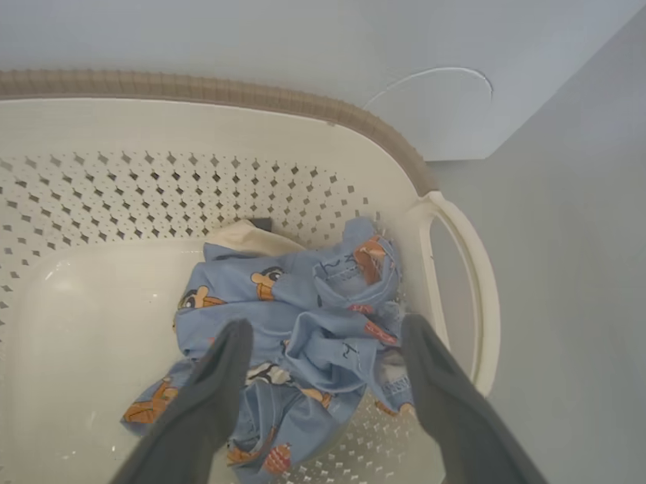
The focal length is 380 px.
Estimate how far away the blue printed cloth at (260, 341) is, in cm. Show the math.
True size: about 14.5 cm
Edges: (245, 253), (282, 471)
Size in pixels = sqrt((282 - 245)^2 + (471 - 253)^2) = 221 px
Distance = focal length * true size / size in pixels = 380 * 14.5 / 221 = 24.9 cm
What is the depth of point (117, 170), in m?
0.224
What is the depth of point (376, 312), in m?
0.223
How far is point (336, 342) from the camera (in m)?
0.215
